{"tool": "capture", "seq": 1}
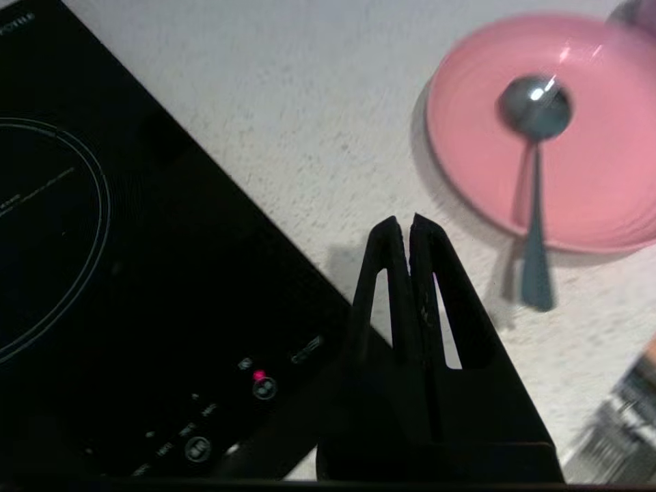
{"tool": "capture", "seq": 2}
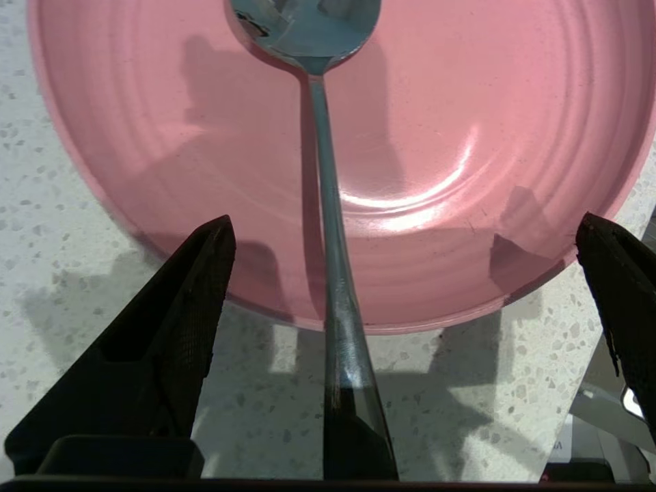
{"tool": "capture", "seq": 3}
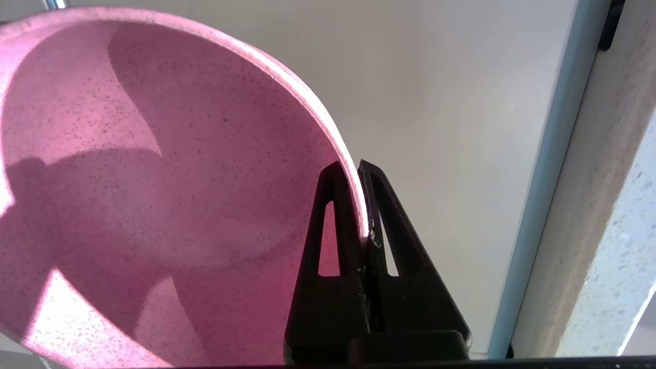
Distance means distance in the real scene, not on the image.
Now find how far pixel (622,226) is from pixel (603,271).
3 cm
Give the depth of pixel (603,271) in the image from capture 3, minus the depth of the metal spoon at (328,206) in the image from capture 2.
5 cm
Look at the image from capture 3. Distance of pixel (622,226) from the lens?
17 cm
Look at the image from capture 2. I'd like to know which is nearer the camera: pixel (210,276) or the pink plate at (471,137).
pixel (210,276)
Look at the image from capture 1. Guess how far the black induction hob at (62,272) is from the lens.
26 cm
